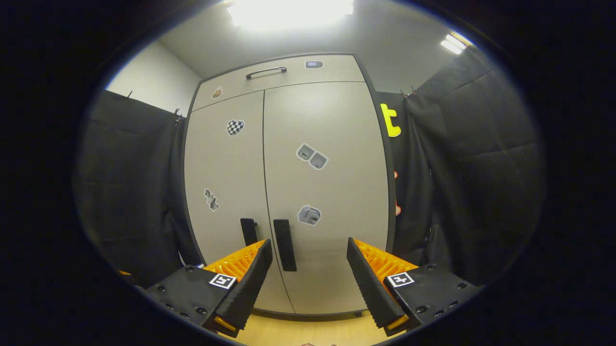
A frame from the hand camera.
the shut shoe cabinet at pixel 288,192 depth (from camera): 293 millimetres
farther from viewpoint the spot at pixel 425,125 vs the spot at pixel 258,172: the spot at pixel 425,125
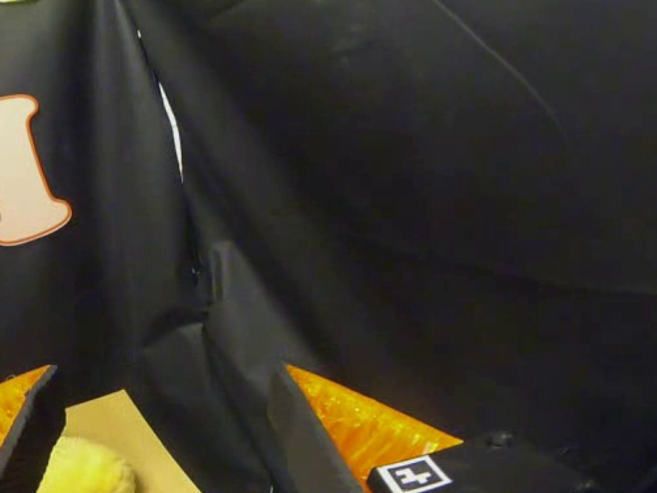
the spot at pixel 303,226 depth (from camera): 637 millimetres
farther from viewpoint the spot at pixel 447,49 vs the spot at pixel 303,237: the spot at pixel 303,237
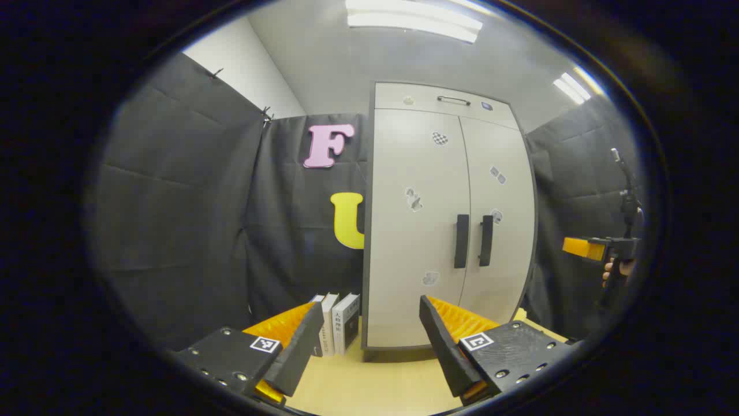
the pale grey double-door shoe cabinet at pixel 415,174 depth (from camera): 459 millimetres
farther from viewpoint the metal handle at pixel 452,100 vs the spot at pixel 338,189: the spot at pixel 338,189
